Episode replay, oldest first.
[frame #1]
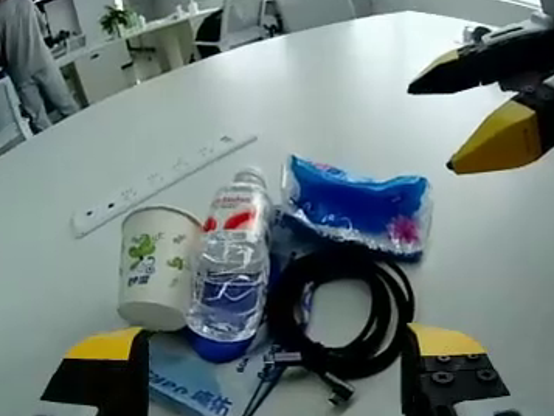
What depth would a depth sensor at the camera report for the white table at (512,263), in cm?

24.6cm

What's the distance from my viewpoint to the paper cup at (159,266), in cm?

22.0cm

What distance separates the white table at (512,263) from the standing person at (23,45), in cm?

269.2cm

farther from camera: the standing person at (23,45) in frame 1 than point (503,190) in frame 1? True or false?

true

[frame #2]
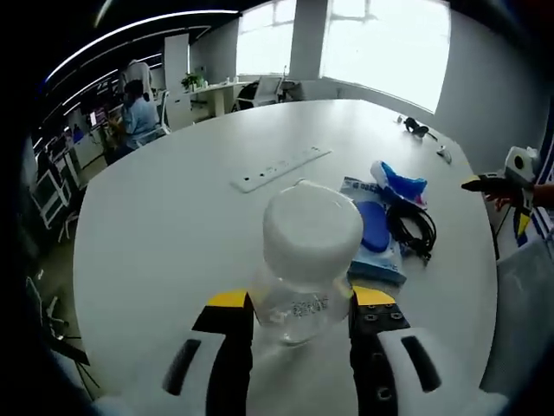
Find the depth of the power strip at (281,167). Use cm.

40.7cm

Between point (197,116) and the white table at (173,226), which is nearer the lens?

the white table at (173,226)

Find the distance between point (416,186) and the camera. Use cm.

33.8cm

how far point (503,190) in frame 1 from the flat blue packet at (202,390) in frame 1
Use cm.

37.1cm

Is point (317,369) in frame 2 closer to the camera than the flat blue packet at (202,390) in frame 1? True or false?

true

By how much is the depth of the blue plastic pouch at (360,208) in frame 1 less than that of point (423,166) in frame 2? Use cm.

22.3cm

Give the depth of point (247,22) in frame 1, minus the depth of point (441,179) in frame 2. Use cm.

174.6cm

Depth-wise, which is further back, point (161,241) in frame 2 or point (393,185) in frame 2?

point (393,185) in frame 2

